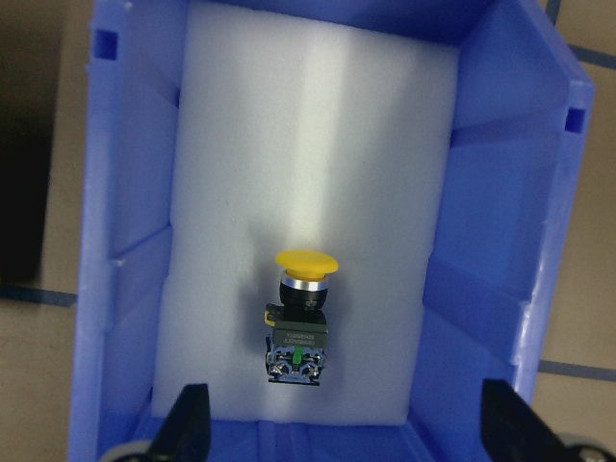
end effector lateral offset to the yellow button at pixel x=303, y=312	1.6 centimeters to the left
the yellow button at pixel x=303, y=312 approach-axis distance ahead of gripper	11.3 centimeters
